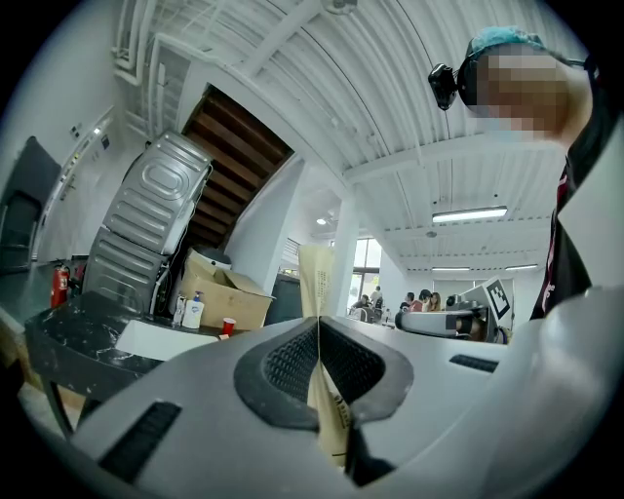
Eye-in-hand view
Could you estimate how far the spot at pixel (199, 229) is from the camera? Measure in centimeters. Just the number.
219
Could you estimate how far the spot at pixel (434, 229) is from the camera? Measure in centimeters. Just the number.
256
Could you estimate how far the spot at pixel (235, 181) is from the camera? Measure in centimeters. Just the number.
188
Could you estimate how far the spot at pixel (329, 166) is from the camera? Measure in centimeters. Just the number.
166
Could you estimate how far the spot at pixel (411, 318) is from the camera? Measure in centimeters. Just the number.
16
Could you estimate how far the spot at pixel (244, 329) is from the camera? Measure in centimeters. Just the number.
86
